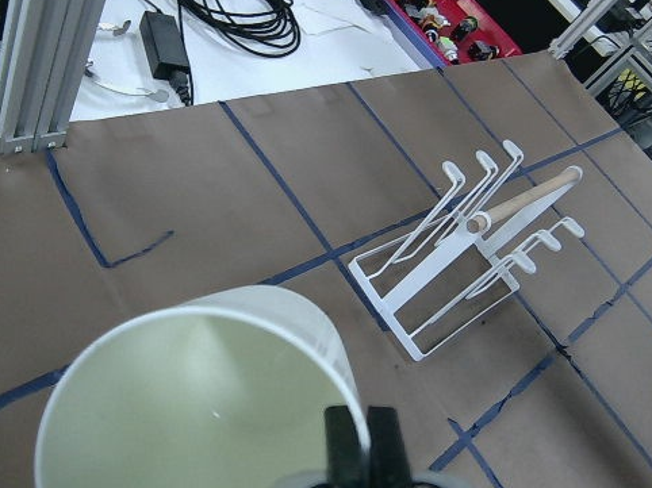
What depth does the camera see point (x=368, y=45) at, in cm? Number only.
117.0

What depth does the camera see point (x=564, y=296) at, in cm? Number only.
88.7

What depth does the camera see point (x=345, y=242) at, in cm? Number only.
72.9

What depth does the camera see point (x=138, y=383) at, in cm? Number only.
19.1

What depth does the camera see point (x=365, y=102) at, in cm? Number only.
91.7

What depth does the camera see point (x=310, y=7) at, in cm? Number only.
113.9

